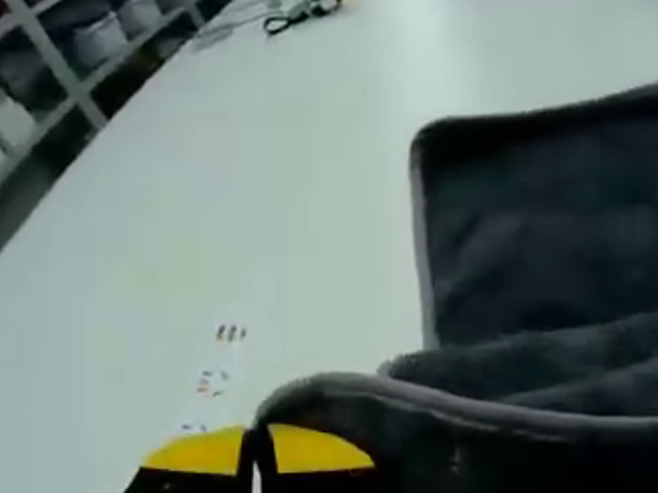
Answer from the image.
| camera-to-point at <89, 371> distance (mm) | 327 |
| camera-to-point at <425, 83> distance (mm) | 459 |
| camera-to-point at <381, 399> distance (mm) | 104 |
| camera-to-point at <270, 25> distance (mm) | 887 |
